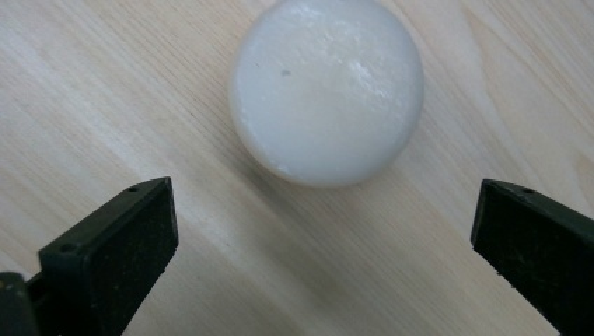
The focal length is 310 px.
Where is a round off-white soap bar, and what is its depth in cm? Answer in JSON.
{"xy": [327, 87], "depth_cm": 9.2}
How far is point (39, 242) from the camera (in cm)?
12.6
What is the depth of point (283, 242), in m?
0.13
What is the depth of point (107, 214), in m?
0.07
